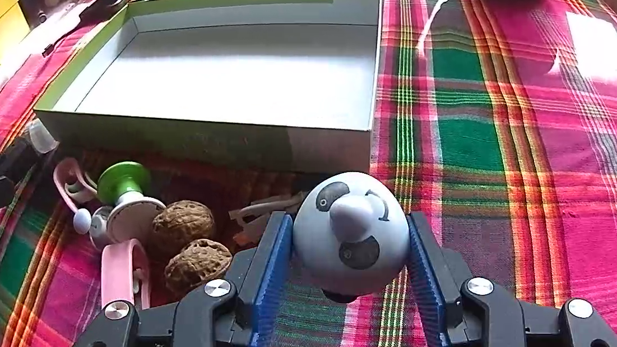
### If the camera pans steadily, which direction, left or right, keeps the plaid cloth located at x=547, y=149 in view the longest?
right

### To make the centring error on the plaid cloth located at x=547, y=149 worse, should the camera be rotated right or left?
left

